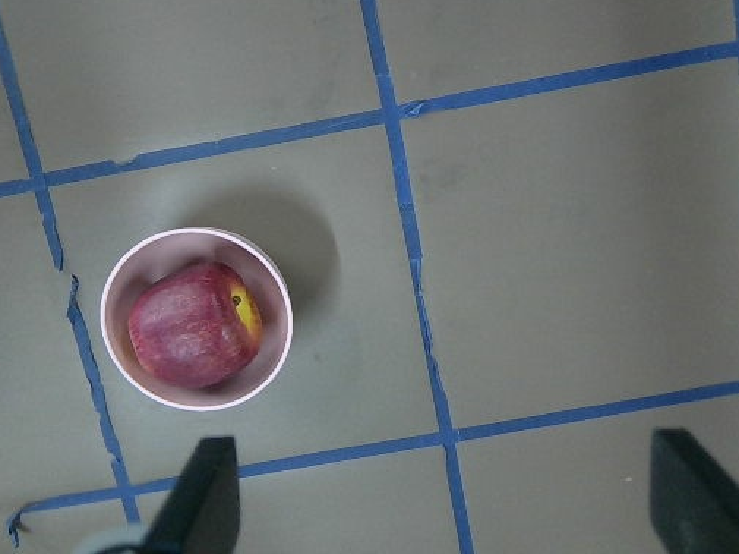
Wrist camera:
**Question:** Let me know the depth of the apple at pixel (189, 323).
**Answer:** Somewhere near 16.7 in.

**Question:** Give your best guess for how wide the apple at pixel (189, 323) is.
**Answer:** Looks like 3.2 in.

